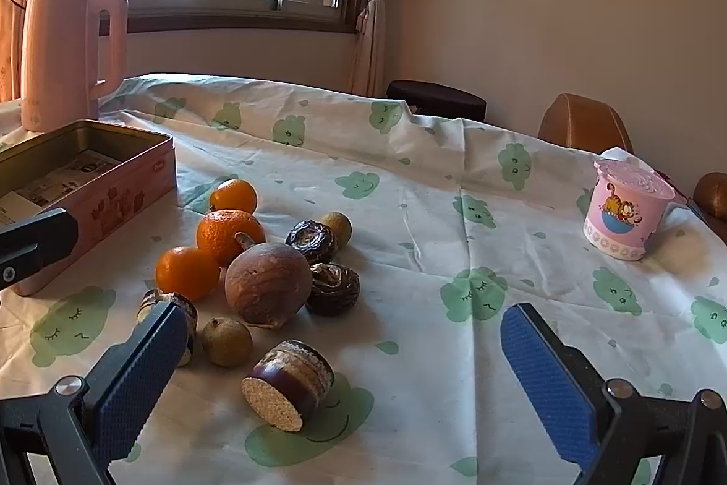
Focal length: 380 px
How wide is the brown round fruit @ column 268, row 283 where the fingers would close on it? Measure in mm. 47
Which one is closer up, the brown round fruit @ column 268, row 283 or the pink kettle @ column 62, row 88? brown round fruit
